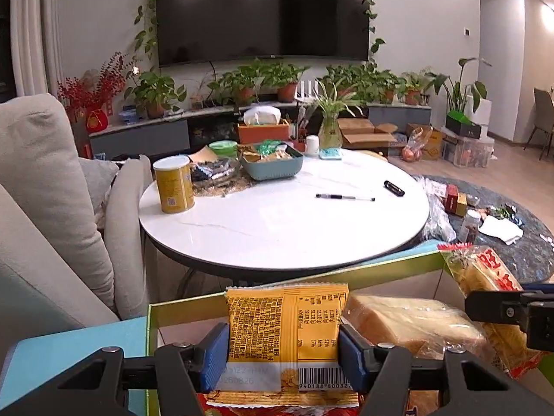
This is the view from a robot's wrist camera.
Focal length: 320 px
1. I'm curious, is the yellow canister at 173,179 wider than 20 cm? (yes/no)
No
2. Should the yellow canister at 173,179 be moved right or left so that it lands in the horizontal middle of the photo?
Right
3. On the screen, which way vertically is the yellow canister at 173,179 from the light blue cloth at 39,358? Up or down?
Up
4. With the camera as the reference point, is the light blue cloth at 39,358 farther or closer than the yellow canister at 173,179?
Closer
